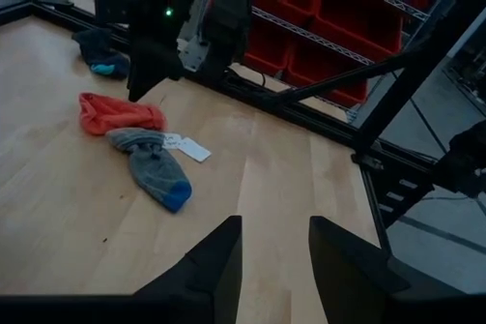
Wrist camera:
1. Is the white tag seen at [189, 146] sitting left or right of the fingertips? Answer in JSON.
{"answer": "left"}
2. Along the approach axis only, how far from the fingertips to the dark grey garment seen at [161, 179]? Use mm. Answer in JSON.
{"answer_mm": 283}
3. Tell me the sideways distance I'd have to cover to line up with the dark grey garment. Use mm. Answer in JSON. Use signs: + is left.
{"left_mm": 124}
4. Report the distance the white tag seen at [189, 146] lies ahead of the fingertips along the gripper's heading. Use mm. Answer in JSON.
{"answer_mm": 386}
